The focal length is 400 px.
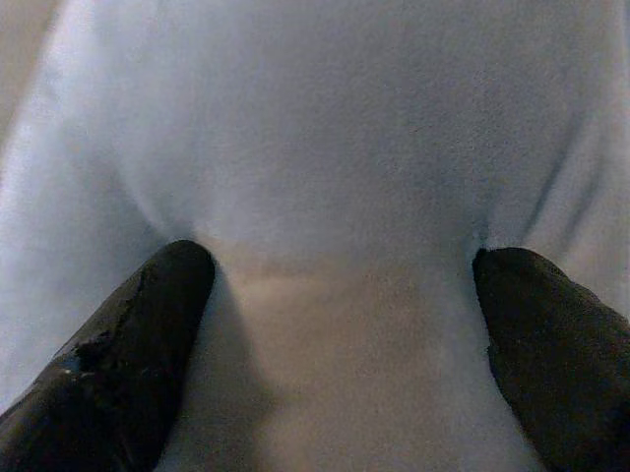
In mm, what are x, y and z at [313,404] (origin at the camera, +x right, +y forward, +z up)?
(0, 86, -37)

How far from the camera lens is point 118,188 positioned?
0.098 m

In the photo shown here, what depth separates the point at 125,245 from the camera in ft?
0.331

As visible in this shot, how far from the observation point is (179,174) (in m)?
0.094

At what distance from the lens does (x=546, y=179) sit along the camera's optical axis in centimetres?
9.5

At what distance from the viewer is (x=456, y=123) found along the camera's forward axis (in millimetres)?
87

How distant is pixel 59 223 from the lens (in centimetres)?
10.0

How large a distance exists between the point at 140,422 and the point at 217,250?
0.042m

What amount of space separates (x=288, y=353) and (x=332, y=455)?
2.2 centimetres

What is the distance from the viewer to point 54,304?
0.099 meters

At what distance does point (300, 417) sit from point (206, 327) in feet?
0.095

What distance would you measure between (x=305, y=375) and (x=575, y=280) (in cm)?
6.9

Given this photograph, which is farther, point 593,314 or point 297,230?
point 297,230

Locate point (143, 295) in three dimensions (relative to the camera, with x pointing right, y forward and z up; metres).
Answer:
(-0.032, 0.074, -0.011)

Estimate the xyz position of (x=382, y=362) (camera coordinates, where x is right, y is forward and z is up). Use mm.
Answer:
(15, 89, -29)

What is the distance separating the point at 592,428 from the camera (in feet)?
0.201

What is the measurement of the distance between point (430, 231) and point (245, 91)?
0.051 m

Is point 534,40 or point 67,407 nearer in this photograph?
point 67,407

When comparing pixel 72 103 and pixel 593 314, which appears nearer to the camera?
pixel 593 314

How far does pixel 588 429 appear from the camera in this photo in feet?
0.203

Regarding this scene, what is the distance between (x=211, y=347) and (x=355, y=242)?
40mm
